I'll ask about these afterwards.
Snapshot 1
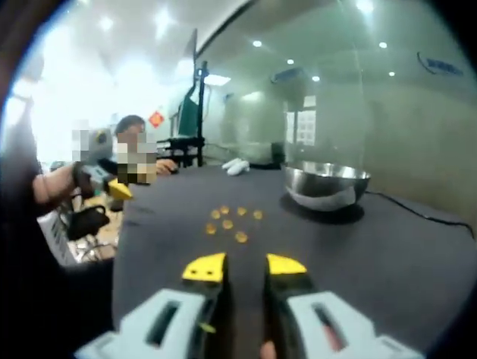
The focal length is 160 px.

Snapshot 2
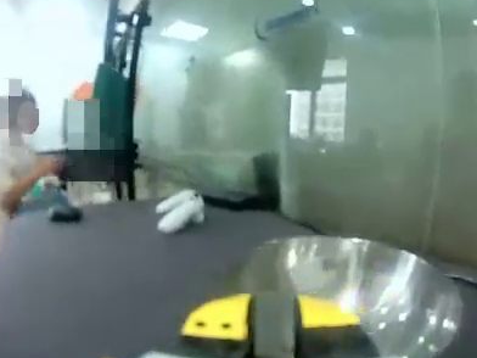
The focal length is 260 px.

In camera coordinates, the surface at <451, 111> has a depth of 12.5 inches.
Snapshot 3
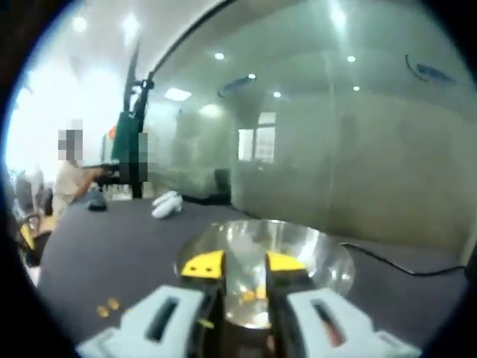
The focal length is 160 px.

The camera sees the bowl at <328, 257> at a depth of 6.3 inches.
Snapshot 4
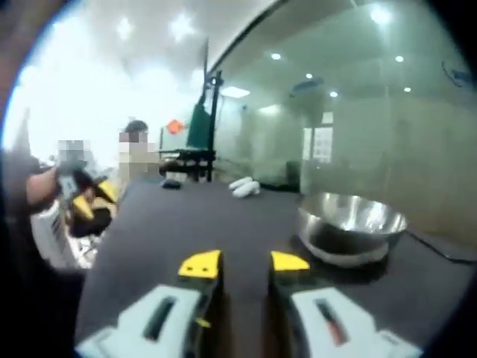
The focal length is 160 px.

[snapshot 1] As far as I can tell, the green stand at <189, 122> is 36.5 inches from the camera.
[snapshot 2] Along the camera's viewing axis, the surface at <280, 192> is 28.3 inches out.
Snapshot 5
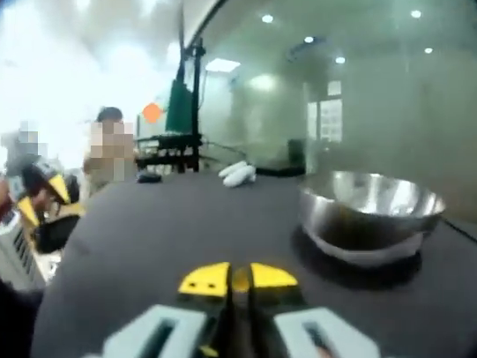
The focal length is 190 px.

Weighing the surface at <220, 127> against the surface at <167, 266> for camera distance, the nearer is the surface at <167, 266>.
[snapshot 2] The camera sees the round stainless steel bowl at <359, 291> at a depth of 8.4 inches.
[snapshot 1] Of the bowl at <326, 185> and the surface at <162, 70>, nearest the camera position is the bowl at <326, 185>.
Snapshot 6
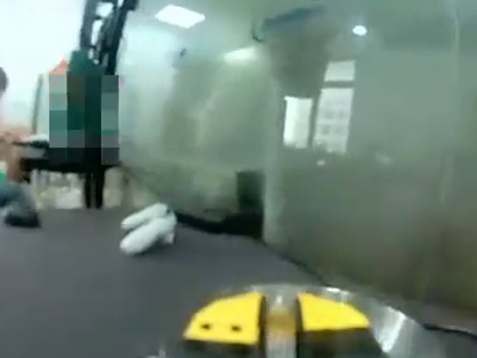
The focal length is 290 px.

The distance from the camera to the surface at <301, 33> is 23.0 inches.
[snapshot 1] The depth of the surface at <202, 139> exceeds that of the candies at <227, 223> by 30.4 inches.
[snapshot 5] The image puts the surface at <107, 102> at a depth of 114.6 inches.
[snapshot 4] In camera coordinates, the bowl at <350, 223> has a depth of 9.4 inches.
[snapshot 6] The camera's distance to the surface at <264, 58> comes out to 27.0 inches.
